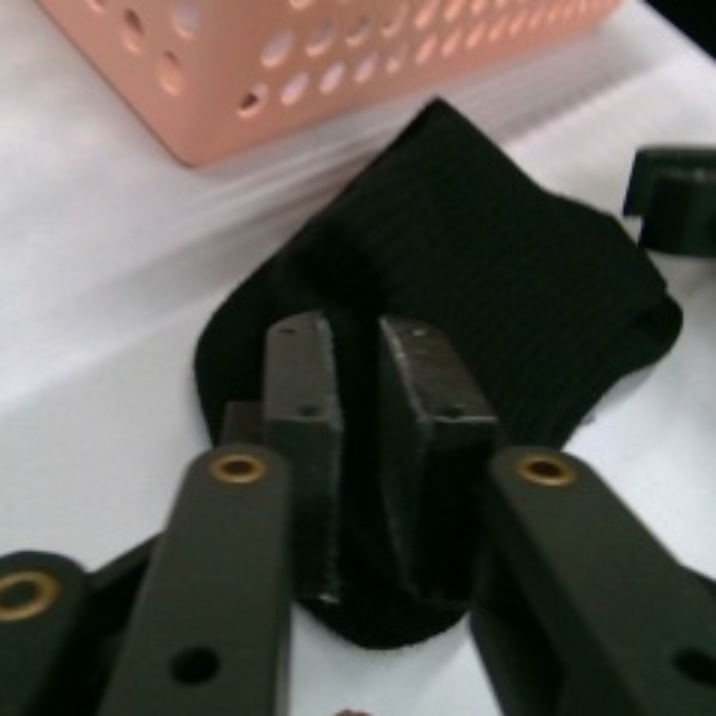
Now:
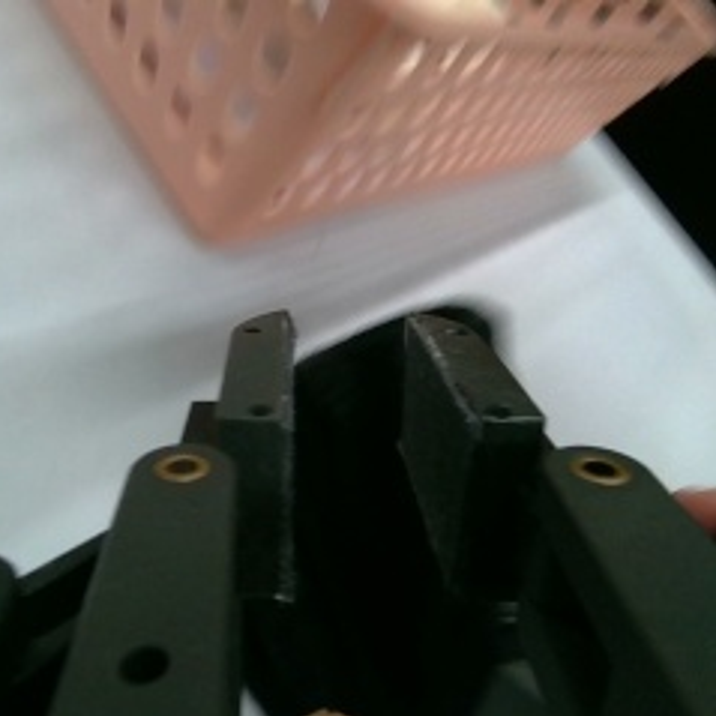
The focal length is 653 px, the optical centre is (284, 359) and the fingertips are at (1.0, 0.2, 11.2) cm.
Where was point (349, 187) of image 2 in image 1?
[332, 78]
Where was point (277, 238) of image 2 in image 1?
[264, 148]
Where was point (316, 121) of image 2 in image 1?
[273, 9]
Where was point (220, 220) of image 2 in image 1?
[195, 137]
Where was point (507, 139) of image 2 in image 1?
[524, 6]
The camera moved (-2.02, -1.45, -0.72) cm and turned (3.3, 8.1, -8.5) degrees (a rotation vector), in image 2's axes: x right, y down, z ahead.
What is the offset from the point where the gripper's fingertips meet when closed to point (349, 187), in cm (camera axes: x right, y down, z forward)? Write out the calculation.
In image 1: (332, 78)
Lens distortion: small
With the camera's turn undone = (332, 78) rotated by (-3.3, -8.1, 8.5) degrees = (277, 126)
Shift in x = 277 − 349 = -72 px
Pixels from centre = 277 − 284 = -7 px
Depth = (focal length × move right − pixels from centre × move ahead) ÷ shift = (653 × (-2.02) − (-7) × (-0.72)) ÷ (-72) = (-1319.06 − 5.04) ÷ (-72) = -1324.1 ÷ (-72) = 18.4 cm
Right of the camera = (x − centre x) × depth ÷ focal length = (349 − 284) × 18.4 ÷ 653 = 1.8 cm
Down from the camera = (y − centre y) × depth ÷ focal length = (187 − 359) × 18.4 ÷ 653 = -4.8 cm
Offset = (right, down, depth) − fingertips = (1.8, -4.8, 18.4) − (1.0, 0.2, 11.2) = (0.8, -5.0, 7.2) cm
Would the fingertips close on that exact spot? no
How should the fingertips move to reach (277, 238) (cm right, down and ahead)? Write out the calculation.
In image 1: (264, 148)
Lens distortion: small
With the camera's turn undone = (264, 148) rotated by (-3.3, -8.1, 8.5) degrees = (201, 179)
Shift in x = 201 − 277 = -76 px
Pixels from centre = 201 − 284 = -83 px
Depth = (focal length × move right − pixels from centre × move ahead) ÷ shift = (653 × (-2.02) − (-83) × (-0.72)) ÷ (-76) = (-1319.06 − 59.76) ÷ (-76) = -1378.82 ÷ (-76) = 18.1 cm
Right of the camera = (x − centre x) × depth ÷ focal length = (277 − 284) × 18.1 ÷ 653 = -0.2 cm
Down from the camera = (y − centre y) × depth ÷ focal length = (238 − 359) × 18.1 ÷ 653 = -3.4 cm
Offset = (right, down, depth) − fingertips = (-0.2, -3.4, 18.1) − (1.0, 0.2, 11.2) = (-1.2, -3.6, 6.9) cm
Would the fingertips close on that exact spot? no
